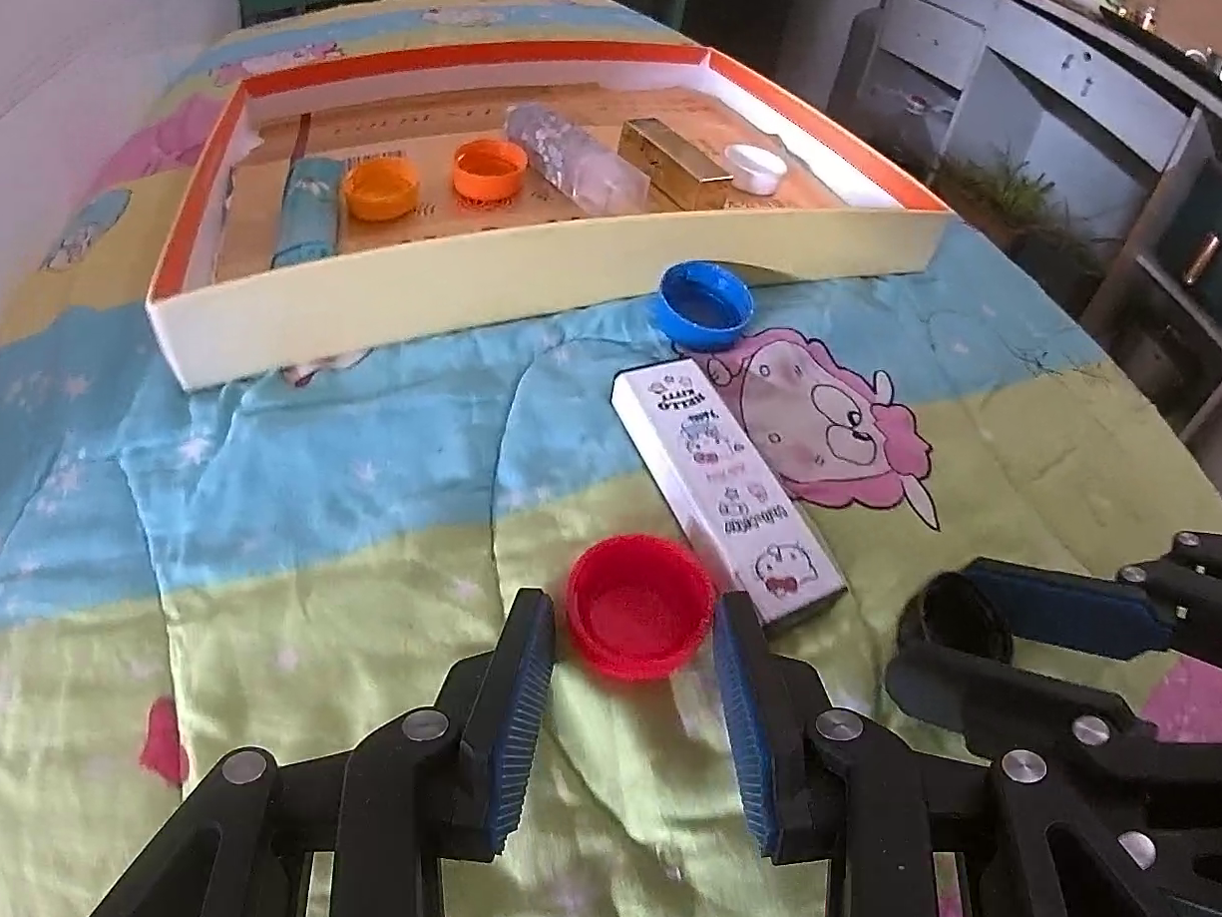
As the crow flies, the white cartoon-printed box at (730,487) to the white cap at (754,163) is 198 mm.
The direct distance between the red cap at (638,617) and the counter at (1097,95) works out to 1289 mm.
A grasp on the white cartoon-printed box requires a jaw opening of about 27 mm.
